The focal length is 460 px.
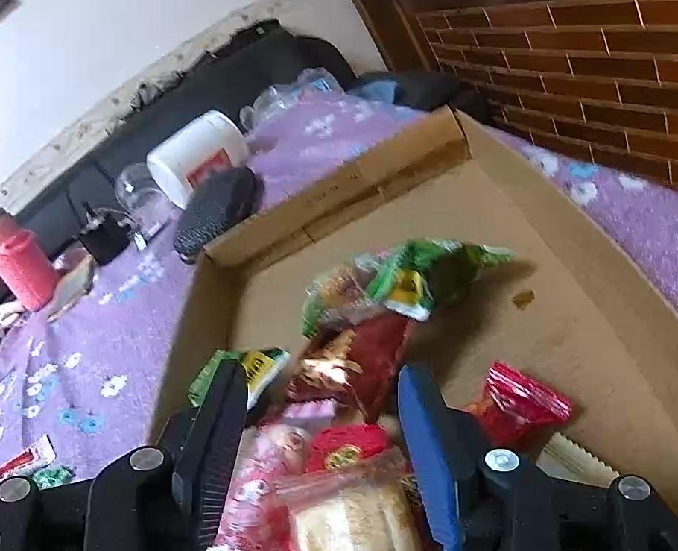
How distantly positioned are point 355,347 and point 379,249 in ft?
0.361

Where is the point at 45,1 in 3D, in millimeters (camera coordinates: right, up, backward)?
(-1112, 1036, -1245)

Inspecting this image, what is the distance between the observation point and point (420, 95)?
113.0cm

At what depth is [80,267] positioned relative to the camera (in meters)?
0.593

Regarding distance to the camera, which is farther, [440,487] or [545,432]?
[545,432]

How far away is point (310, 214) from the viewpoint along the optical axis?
0.315 m

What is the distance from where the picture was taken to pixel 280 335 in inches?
10.52

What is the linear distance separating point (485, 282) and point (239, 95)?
1.472 meters

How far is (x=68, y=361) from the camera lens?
1.268 feet

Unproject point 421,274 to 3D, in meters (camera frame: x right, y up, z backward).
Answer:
(0.033, 0.000, -0.181)

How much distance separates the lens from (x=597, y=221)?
0.202 m

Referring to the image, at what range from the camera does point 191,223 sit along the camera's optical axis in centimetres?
41.1

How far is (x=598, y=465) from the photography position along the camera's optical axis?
0.373 ft

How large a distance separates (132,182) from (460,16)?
87.1cm

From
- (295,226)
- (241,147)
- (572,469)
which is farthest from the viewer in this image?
(241,147)

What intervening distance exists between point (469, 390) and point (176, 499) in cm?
13.1

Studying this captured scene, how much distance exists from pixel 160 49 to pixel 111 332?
1521 millimetres

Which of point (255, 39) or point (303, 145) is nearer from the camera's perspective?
point (303, 145)

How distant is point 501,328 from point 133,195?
540 millimetres

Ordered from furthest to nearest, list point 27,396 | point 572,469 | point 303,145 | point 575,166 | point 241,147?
point 241,147
point 303,145
point 27,396
point 575,166
point 572,469

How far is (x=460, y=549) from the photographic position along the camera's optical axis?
0.217 ft

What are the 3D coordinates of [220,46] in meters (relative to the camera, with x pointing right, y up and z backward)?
(-0.444, 0.860, -1.532)

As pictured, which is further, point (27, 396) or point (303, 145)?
point (303, 145)
